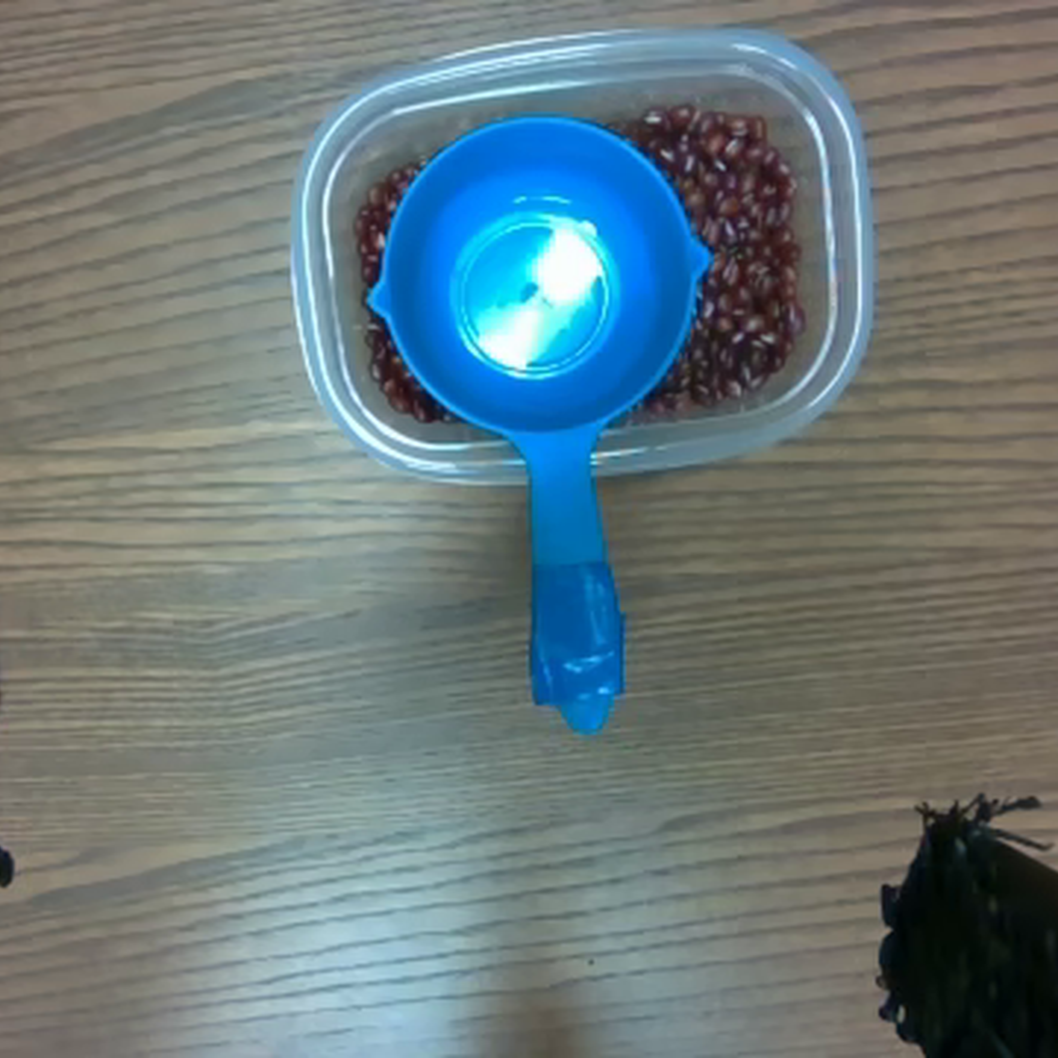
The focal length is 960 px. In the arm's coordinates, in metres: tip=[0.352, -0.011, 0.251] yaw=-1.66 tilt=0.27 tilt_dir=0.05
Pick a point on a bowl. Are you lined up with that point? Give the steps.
Bowl: at (603, 74)
Where the gripper would land: (478, 507)
Offset right in the image ≈ 0.035 m
Offset up in the image ≈ 0.131 m
Image right, in the arm's axes = (cos(yaw), sin(yaw)) = (cos(-1.66), sin(-1.66)) = (-0.089, -0.996)
Image up, in the arm's axes = (-sin(yaw), cos(yaw)) = (0.996, -0.089)
Move = offset right · image right + offset up · image up = 0.035 · (-0.089, -0.996) + 0.131 · (0.996, -0.089) = (0.127, -0.047) m
New position = tip + move = (0.352, -0.011) + (0.127, -0.047) = (0.479, -0.058) m
Distance to move = √(0.127² + (-0.047)²) = 0.135 m
Lined up (within 0.02 m)? 0.135 ≥ 0.02, so no
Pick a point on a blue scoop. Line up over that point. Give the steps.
Blue scoop: at (545, 251)
Where the gripper would land: (478, 507)
Offset right in the image ≈ 0.020 m
Offset up in the image ≈ 0.086 m
Image right, in the arm's axes = (cos(yaw), sin(yaw)) = (cos(-1.66), sin(-1.66)) = (-0.089, -0.996)
Image up, in the arm's axes = (-sin(yaw), cos(yaw)) = (0.996, -0.089)
Move = offset right · image right + offset up · image up = 0.020 · (-0.089, -0.996) + 0.086 · (0.996, -0.089) = (0.084, -0.028) m
New position = tip + move = (0.352, -0.011) + (0.084, -0.028) = (0.436, -0.039) m
Distance to move = √(0.084² + (-0.028)²) = 0.089 m
Lined up before moving (within 0.02 m)? 0.089 ≥ 0.02, so no
